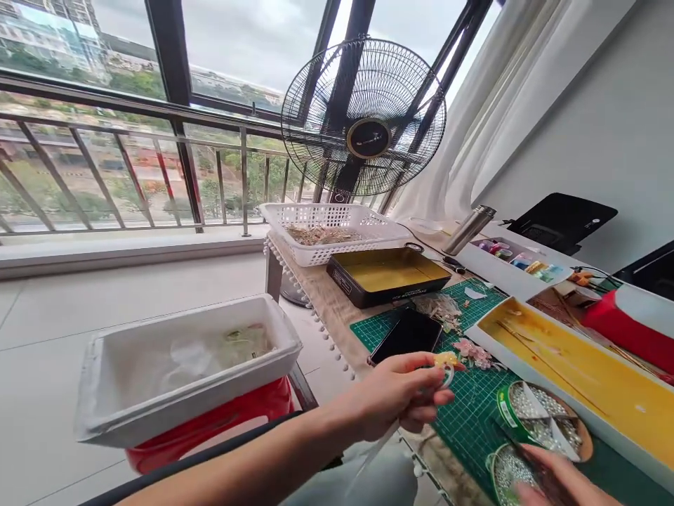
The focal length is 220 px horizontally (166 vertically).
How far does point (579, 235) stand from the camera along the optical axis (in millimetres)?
1628

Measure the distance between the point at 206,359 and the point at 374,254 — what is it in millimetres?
476

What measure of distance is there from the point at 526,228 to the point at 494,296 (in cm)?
191.4

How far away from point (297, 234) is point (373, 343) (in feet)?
1.325

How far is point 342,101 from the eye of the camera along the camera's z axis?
132.9 cm

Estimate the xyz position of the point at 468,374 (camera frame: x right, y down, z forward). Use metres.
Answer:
(0.208, 0.254, 0.336)

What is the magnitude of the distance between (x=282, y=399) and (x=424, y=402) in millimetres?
541

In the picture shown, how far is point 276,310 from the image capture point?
501 mm

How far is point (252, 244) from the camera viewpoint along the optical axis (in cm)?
124.8

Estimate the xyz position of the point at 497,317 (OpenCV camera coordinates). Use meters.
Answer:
(0.340, 0.182, 0.448)

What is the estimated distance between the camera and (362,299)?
1.306ft

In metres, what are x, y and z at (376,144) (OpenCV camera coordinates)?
(0.184, -0.654, 0.999)

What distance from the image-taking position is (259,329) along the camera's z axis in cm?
59.4

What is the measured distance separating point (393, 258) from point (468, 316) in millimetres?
257

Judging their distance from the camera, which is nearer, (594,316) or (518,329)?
(518,329)

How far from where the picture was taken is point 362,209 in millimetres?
719

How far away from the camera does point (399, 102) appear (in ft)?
4.642

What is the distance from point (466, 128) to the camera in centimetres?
160.2

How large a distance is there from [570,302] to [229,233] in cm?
175.2
